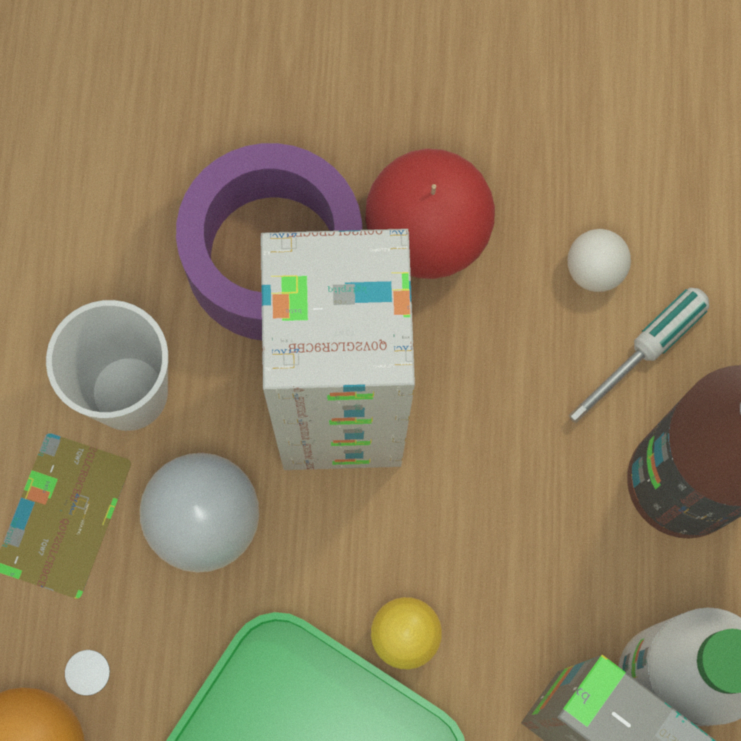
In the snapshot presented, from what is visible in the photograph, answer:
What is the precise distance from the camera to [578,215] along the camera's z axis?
93.0 cm

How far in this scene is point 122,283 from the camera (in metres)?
0.92

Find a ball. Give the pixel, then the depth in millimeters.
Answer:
(199, 512), 817 millimeters

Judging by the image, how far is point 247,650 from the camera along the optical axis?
862 millimetres

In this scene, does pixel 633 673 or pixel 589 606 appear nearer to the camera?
pixel 633 673

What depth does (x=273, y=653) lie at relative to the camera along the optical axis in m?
0.86

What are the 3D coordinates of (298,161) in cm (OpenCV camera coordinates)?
(-4.2, -12.2, 88.6)

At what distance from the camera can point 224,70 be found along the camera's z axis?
95.1 cm

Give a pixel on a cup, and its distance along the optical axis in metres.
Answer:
(110, 364), 0.900 metres

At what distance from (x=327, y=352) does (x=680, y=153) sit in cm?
35.1

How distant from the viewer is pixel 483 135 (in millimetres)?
943

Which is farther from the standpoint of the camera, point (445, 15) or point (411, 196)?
point (445, 15)

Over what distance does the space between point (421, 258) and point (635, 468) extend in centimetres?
17.1

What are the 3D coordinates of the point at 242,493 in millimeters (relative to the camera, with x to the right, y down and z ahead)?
(-70, 68, 833)

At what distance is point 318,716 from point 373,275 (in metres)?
0.28

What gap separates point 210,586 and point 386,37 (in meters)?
0.36

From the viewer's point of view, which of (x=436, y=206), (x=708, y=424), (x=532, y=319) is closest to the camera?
(x=708, y=424)

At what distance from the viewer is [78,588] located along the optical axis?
0.87 metres

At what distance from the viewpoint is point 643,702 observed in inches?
27.62
